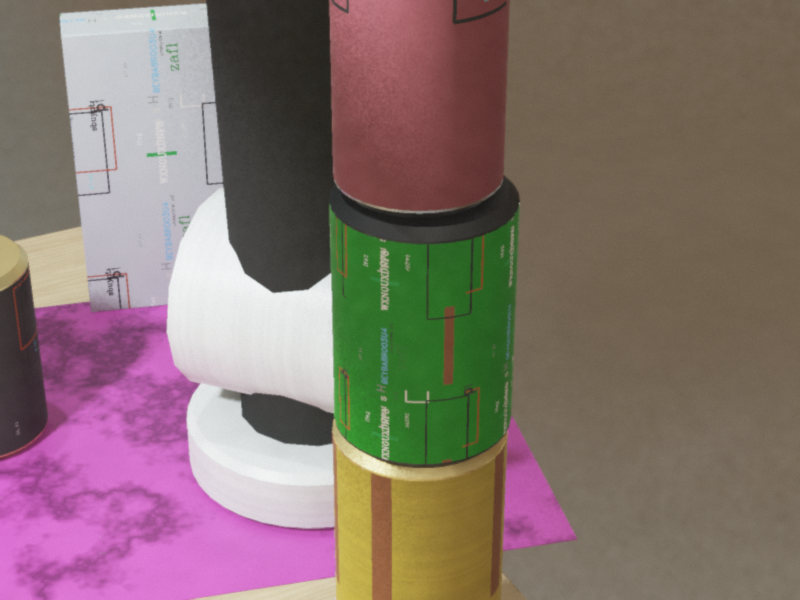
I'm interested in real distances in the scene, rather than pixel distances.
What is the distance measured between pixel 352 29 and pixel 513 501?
1.213ft

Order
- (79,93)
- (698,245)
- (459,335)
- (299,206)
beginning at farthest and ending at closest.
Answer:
(698,245) → (79,93) → (299,206) → (459,335)

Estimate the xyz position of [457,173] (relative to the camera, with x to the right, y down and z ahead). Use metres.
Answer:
(0.021, -0.047, 0.622)

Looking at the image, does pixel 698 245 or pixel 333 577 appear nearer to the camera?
pixel 333 577

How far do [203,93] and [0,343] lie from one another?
20.8 cm

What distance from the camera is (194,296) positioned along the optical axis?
85.1 centimetres

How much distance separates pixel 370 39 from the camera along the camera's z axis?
59.8cm

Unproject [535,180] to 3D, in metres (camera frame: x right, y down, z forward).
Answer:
(0.222, -0.196, 2.768)

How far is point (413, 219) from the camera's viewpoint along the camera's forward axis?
2.073 ft

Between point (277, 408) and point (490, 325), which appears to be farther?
point (277, 408)

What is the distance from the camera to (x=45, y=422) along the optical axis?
95.2cm

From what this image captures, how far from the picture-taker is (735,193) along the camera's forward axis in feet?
8.950

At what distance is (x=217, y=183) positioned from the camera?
3.416 ft

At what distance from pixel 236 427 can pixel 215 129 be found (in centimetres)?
21.3

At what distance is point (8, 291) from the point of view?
2.915 feet

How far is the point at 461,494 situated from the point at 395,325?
8.8cm

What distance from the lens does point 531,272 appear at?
250.4 centimetres
